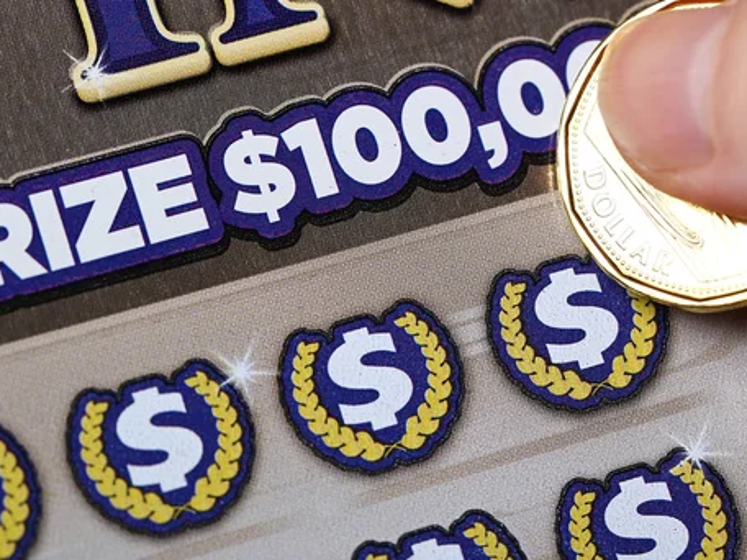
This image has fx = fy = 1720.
[request] From the camera, how far is the blue circular emblem at (162, 449)? Measure in inches.
[reply] 5.8 in.
[request] Checking: how far is the spot at (405, 357) from my camera right now? Measure in inches.
[reply] Estimated at 5.9 in.
[request] Estimate depth: the spot at (490, 449). Measure in inches.
[reply] 5.9 in from the camera.
[request] Estimate how far from the lens the spot at (616, 444) is. Measure in inches.
[reply] Its depth is about 6.0 in.
